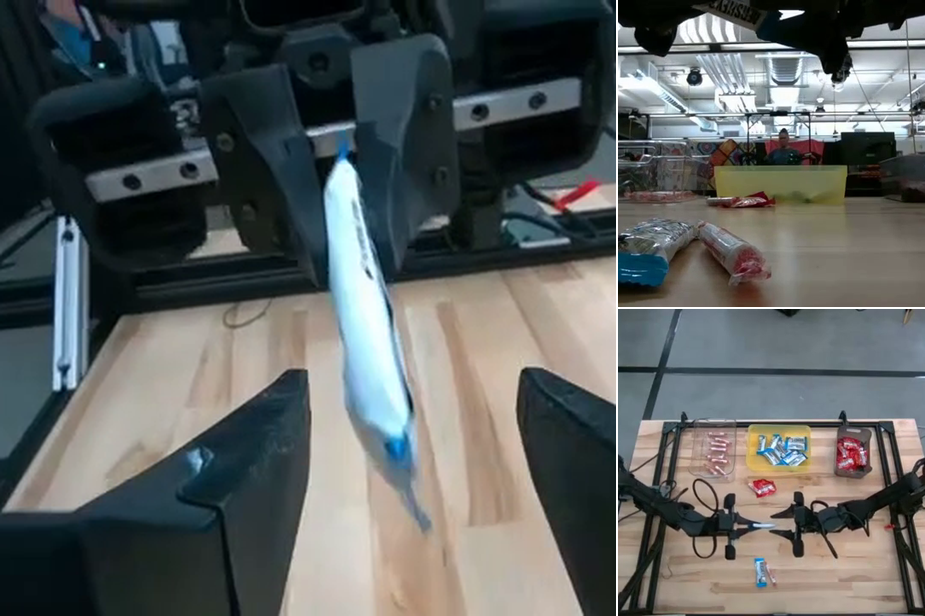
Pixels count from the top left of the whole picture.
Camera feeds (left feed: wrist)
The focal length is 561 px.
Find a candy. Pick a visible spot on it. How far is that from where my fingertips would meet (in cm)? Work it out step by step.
Where the fingertips would meet: at (429, 398), depth ≈ 10.9 cm
Candy: at (364, 326), depth ≈ 11.0 cm
Ahead = object depth - fingertip depth = 11.0 - 10.9 = 0.1 cm
Right of the fingertips ≈ -1.3 cm
Down from the fingertips ≈ -1.4 cm
Total distance = √(ahead² + right² + down²) = √(0.1² + (-1.3)² + (-1.4)²) = 1.9 cm
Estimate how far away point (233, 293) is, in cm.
54.2
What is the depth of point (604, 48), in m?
0.18
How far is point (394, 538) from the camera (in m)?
0.30
